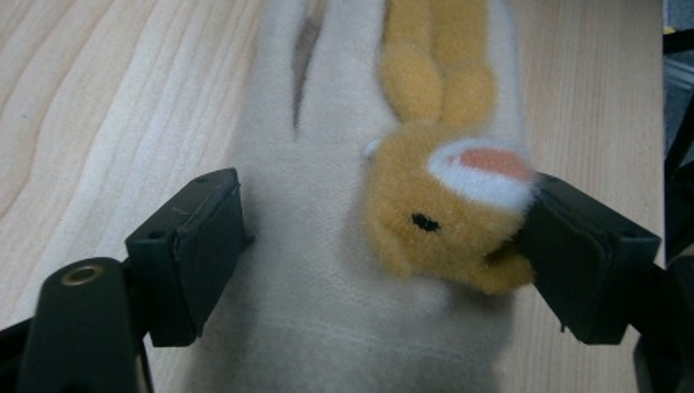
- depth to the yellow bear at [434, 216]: 0.07 m
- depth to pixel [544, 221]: 0.07 m
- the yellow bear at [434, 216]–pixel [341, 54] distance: 0.06 m
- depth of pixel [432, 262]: 0.07 m
